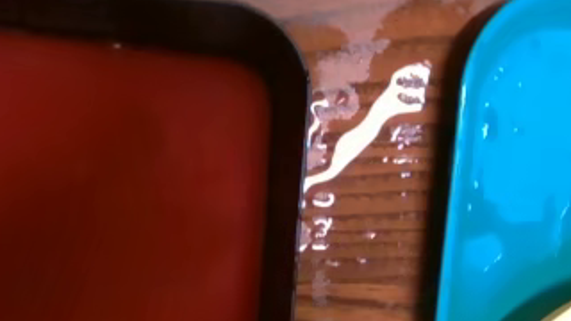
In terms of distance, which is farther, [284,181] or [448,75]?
[448,75]

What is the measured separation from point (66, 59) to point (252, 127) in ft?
0.208

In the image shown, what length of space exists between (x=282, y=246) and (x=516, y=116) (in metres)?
0.105

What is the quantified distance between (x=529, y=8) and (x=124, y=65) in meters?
0.143

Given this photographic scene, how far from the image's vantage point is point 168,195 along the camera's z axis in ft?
0.663

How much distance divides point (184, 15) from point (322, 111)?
0.201 feet

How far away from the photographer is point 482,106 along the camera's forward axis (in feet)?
0.704

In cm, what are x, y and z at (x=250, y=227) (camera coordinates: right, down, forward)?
(-1.2, 2.4, 20.5)

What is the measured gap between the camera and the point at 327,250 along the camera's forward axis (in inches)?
8.30

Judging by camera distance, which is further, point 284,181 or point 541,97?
point 541,97

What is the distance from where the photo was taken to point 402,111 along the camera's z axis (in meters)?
0.215

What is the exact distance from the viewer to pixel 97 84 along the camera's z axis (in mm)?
200

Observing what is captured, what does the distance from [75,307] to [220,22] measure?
4.16 inches

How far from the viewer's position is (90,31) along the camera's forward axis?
0.193 metres

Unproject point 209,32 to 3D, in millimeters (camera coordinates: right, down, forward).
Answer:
(-23, -39, 186)

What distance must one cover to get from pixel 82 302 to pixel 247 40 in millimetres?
103

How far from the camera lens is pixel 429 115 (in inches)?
8.51

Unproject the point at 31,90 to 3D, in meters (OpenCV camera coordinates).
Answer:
(-0.081, -0.022, 0.198)

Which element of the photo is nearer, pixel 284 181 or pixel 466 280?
pixel 284 181

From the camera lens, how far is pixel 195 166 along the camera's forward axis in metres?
0.203

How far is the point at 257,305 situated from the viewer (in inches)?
8.04
